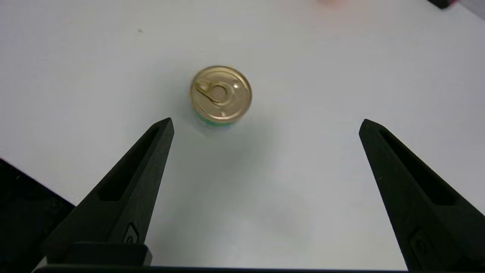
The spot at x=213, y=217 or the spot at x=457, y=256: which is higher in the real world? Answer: the spot at x=457, y=256
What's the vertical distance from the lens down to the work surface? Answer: 27.7 centimeters
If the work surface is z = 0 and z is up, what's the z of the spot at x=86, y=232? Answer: 20.4 centimeters
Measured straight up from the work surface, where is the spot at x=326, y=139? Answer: 0.0 centimeters
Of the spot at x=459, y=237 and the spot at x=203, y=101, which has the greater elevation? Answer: the spot at x=459, y=237
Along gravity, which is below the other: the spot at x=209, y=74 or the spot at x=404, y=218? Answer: the spot at x=209, y=74
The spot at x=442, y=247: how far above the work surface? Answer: 21.8 centimeters
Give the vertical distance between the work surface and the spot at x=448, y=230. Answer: 22.0 centimeters
